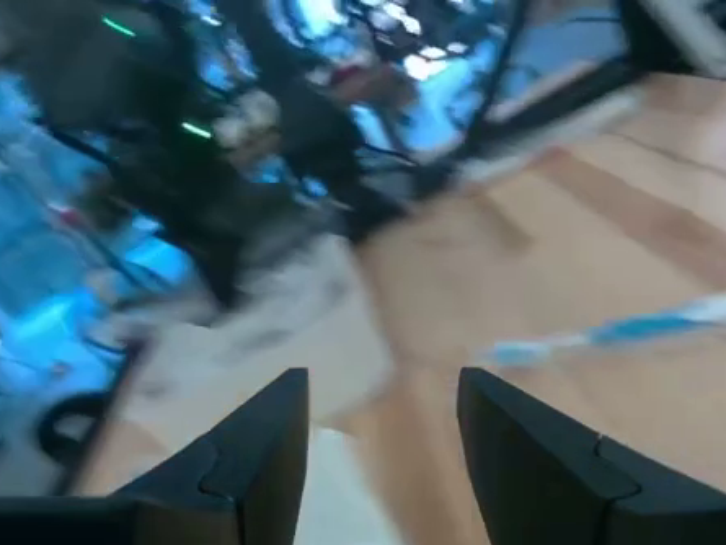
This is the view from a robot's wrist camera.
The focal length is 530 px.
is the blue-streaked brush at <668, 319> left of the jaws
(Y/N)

N

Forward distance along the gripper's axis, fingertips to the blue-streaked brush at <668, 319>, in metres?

Around 0.185 metres to go.

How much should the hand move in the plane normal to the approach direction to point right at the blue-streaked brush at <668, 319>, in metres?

You'd move 0.176 metres right and 0.059 metres down.

